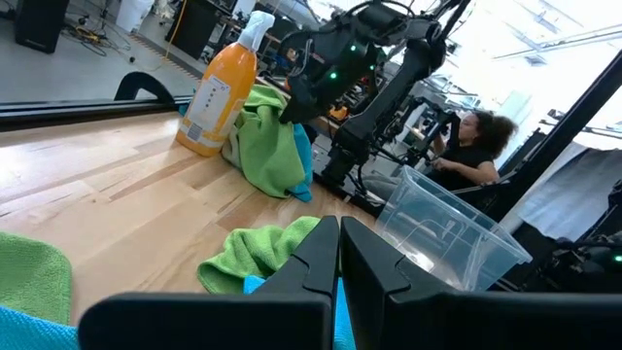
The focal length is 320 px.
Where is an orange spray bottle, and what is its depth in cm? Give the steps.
Pixel: (227, 81)
Endpoints: (206, 69), (248, 91)
Size in pixels = sqrt((248 - 206)^2 + (91 - 69)^2) = 47 px
Real size ≈ 7.5 cm
Distance = focal length * real size / size in pixels = 320 * 7.5 / 47 = 51.1 cm
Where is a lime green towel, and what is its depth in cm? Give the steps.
Pixel: (273, 170)
Endpoints: (240, 148), (293, 135)
Size in pixels = sqrt((293 - 240)^2 + (148 - 135)^2) = 55 px
Real size ≈ 10.2 cm
Distance = focal length * real size / size in pixels = 320 * 10.2 / 55 = 59.3 cm
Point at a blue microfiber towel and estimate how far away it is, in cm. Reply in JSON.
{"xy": [29, 333], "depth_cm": 17.2}
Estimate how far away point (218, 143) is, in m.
0.56
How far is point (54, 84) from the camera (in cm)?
232.3
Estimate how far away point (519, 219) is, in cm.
322.0
